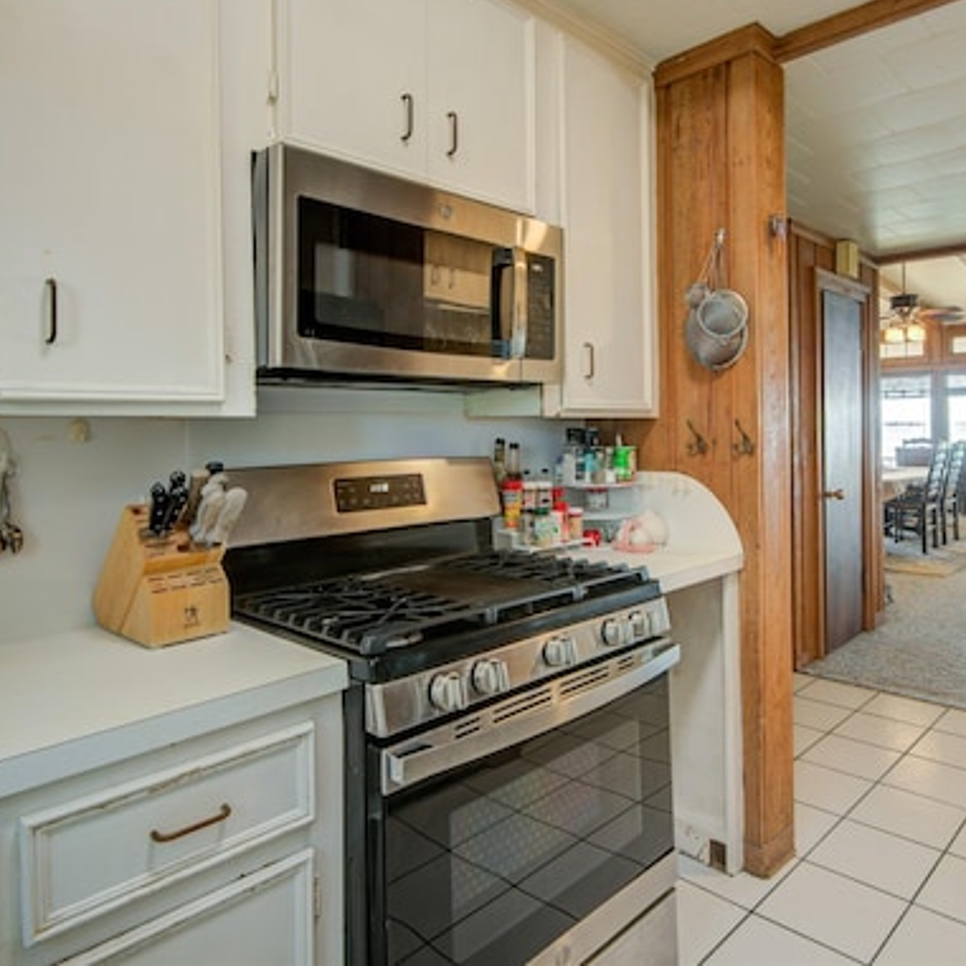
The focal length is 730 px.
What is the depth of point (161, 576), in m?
1.387
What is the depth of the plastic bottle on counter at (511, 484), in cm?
217.8
